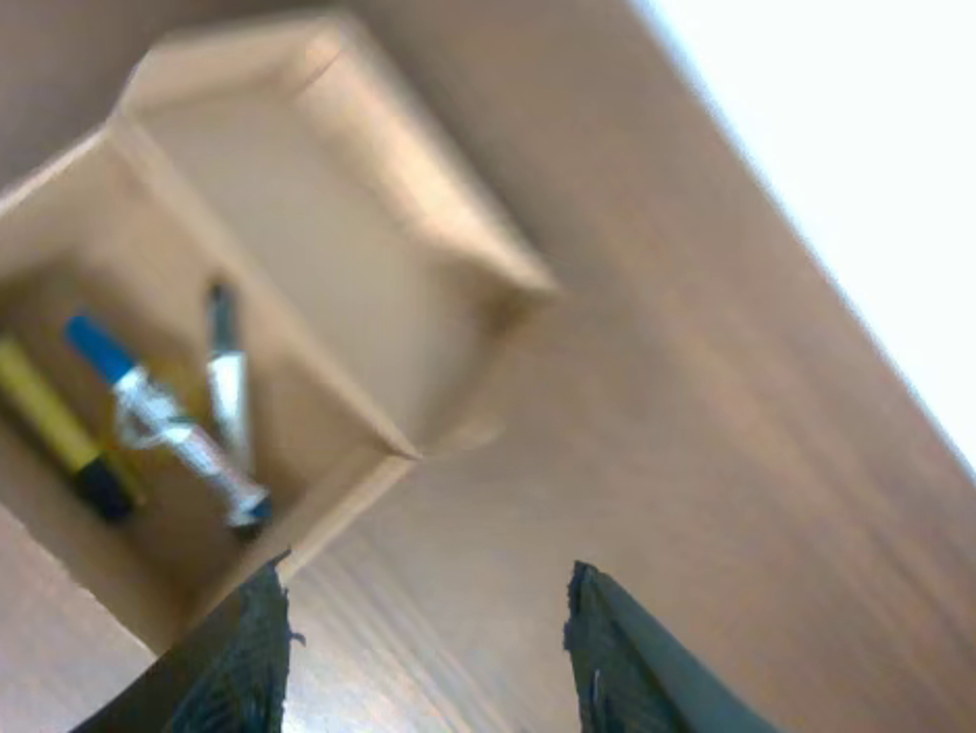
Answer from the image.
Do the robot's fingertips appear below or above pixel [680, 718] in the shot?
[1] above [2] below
[1]
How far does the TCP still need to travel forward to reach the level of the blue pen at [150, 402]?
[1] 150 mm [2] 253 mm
[2]
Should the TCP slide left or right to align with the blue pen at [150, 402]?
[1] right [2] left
[2]
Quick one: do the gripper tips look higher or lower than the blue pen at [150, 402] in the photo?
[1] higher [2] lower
[2]
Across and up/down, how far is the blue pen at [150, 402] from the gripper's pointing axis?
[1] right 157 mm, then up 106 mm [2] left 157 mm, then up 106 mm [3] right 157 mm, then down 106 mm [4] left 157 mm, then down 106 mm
[4]
